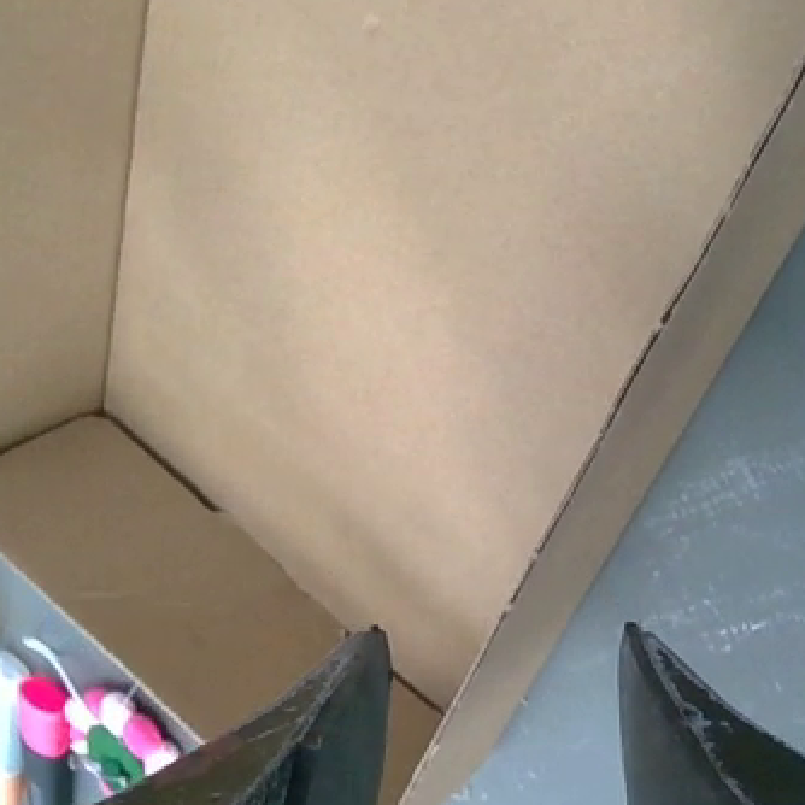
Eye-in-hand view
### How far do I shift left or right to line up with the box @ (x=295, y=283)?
left 0.060 meters

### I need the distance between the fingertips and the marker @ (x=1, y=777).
0.439 meters

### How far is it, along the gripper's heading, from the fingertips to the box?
0.136 meters

